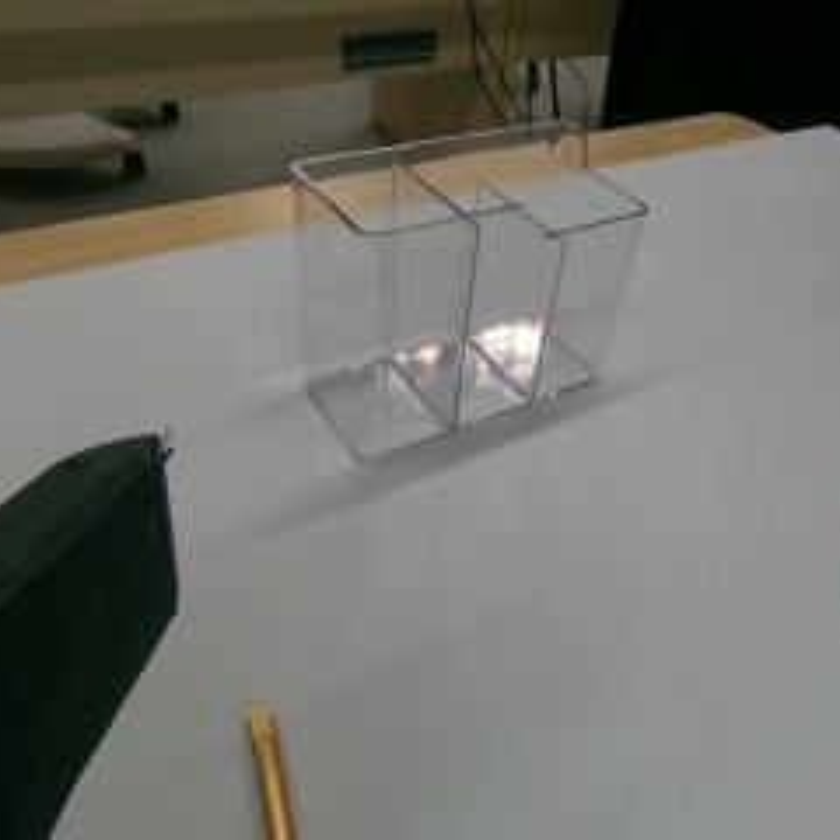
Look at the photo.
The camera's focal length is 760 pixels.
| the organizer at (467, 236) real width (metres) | 0.132 |
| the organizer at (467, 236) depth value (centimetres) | 25.6 |
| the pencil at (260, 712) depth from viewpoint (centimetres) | 22.0 |
